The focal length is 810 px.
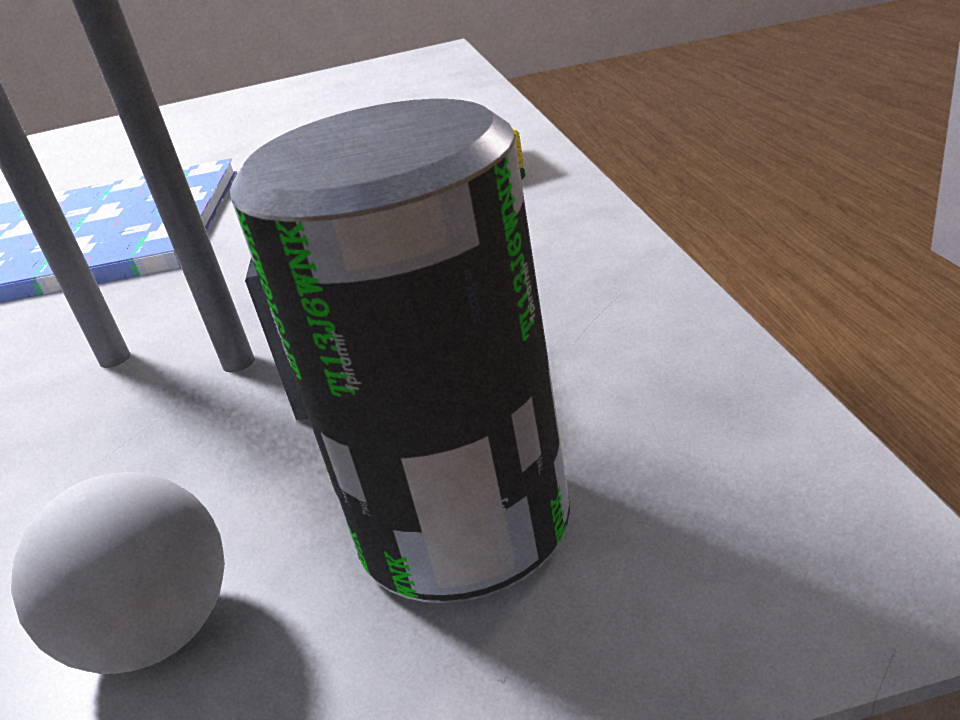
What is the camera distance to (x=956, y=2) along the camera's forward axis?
11.092 ft

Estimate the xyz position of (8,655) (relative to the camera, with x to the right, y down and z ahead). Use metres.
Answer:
(-0.138, 0.086, 0.238)

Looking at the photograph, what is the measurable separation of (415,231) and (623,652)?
0.384ft

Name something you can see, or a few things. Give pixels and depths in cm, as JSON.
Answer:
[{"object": "ball", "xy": [117, 573], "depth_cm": 19.7}]

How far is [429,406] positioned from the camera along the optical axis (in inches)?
7.30

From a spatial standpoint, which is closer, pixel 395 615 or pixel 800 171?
pixel 395 615

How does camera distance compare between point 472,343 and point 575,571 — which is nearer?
point 472,343

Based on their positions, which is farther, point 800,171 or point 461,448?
point 800,171

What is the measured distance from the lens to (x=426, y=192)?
0.161 metres

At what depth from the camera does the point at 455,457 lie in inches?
7.65

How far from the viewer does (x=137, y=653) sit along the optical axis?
20.4 centimetres

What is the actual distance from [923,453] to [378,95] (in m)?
1.014

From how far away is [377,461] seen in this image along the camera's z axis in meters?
0.196

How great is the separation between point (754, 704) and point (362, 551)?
0.107 metres

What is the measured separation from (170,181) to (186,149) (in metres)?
0.407

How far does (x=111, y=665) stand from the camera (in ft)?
0.669

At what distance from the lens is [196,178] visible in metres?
0.567

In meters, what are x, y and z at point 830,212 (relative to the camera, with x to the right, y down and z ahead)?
(0.856, -0.360, 1.987)
